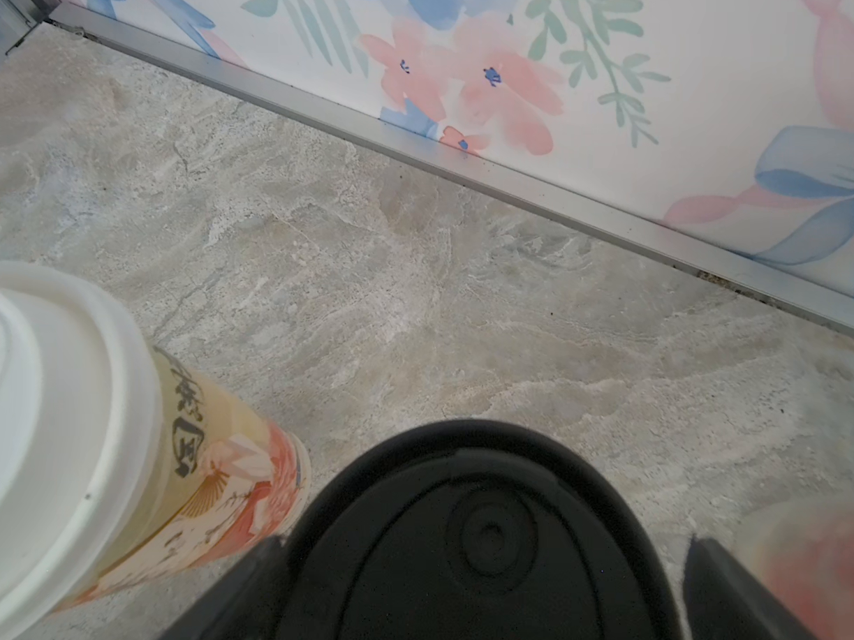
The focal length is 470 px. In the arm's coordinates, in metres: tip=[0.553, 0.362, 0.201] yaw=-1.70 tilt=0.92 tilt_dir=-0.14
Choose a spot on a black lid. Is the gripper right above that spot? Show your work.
Black lid: pixel (480, 574)
Going straight down, the gripper lands at: (500, 564)
Gap right in the picture ≈ -0.004 m
Gap up in the picture ≈ -0.002 m
Picture right, in the arm's axes = (cos(yaw), sin(yaw)) = (cos(-1.70), sin(-1.70)) = (-0.129, -0.992)
Picture up, in the arm's axes = (-sin(yaw), cos(yaw)) = (0.992, -0.129)
Move = gap right × picture right + gap up × picture up = -0.004 × (-0.129, -0.992) + (-0.002) × (0.992, -0.129) = (-0.001, 0.004) m
New position = tip + move = (0.553, 0.362) + (-0.001, 0.004) = (0.552, 0.366) m
Distance to move = √((-0.001)² + 0.004²) = 0.004 m
Lined up (within 0.02 m)? 0.004 < 0.02, so yes
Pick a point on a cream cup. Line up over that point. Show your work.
Cream cup: pixel (2, 443)
Going straight down, the gripper lands at: (500, 564)
Gap right in the picture ≈ -0.105 m
Gap up in the picture ≈ 0.020 m
Picture right, in the arm's axes = (cos(yaw), sin(yaw)) = (cos(-1.70), sin(-1.70)) = (-0.129, -0.992)
Picture up, in the arm's axes = (-sin(yaw), cos(yaw)) = (0.992, -0.129)
Move = gap right × picture right + gap up × picture up = -0.105 × (-0.129, -0.992) + 0.020 × (0.992, -0.129) = (0.033, 0.102) m
New position = tip + move = (0.553, 0.362) + (0.033, 0.102) = (0.586, 0.464) m
Distance to move = √(0.033² + 0.102²) = 0.107 m
Lined up before moving (within 0.02 m)? 0.107 ≥ 0.02, so no
